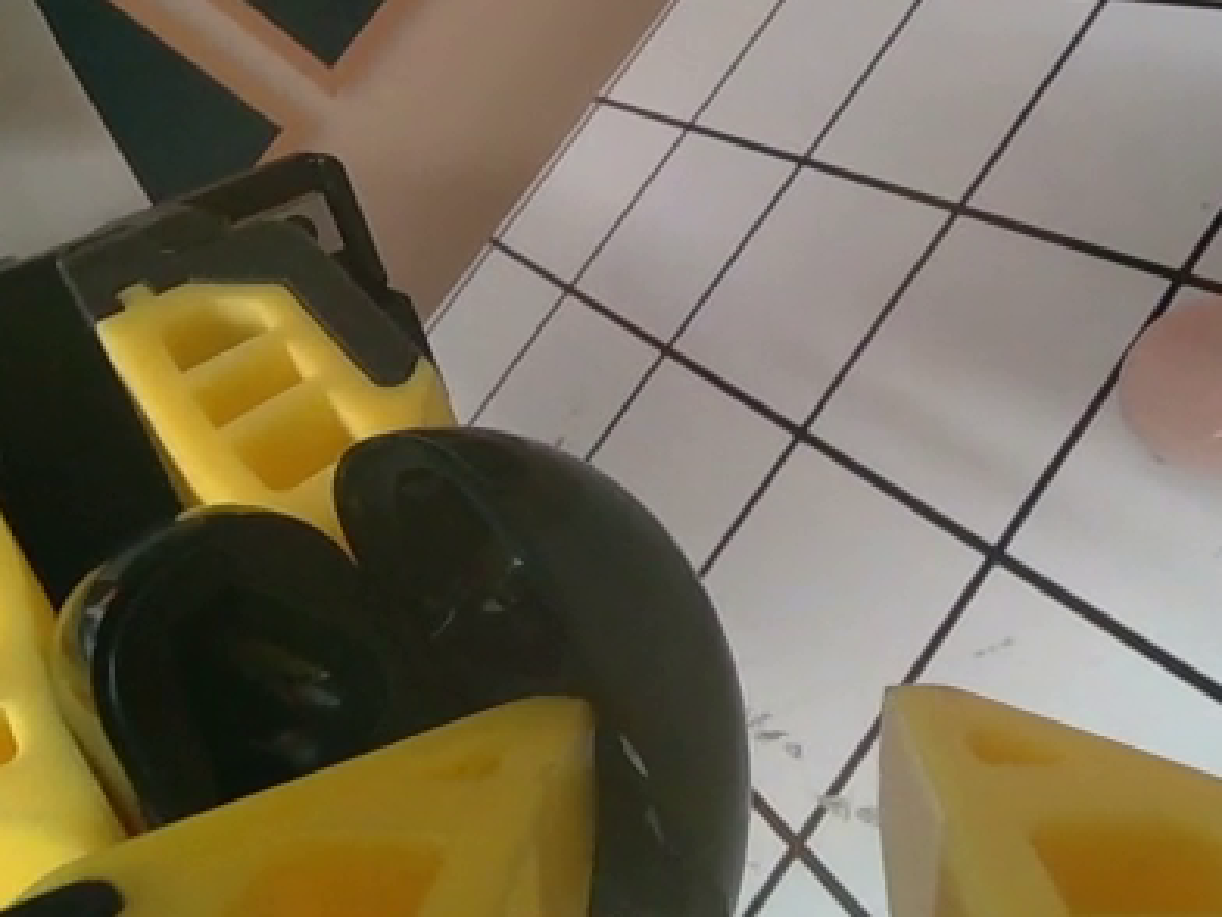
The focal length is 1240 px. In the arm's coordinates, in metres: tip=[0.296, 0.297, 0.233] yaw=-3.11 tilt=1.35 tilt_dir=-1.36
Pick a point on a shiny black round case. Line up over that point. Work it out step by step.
Shiny black round case: at (559, 603)
Going straight down, the gripper lands at: (737, 754)
Gap right in the picture ≈ -0.002 m
Gap up in the picture ≈ 0.005 m
Picture right, in the arm's axes = (cos(yaw), sin(yaw)) = (cos(-3.11), sin(-3.11)) = (-1.000, -0.032)
Picture up, in the arm's axes = (-sin(yaw), cos(yaw)) = (0.032, -1.000)
Move = gap right × picture right + gap up × picture up = -0.002 × (-1.000, -0.032) + 0.005 × (0.032, -1.000) = (0.002, -0.005) m
New position = tip + move = (0.296, 0.297) + (0.002, -0.005) = (0.298, 0.292) m
Distance to move = √(0.002² + (-0.005)²) = 0.005 m
Lined up already (within 0.02 m)? 0.005 < 0.02, so yes
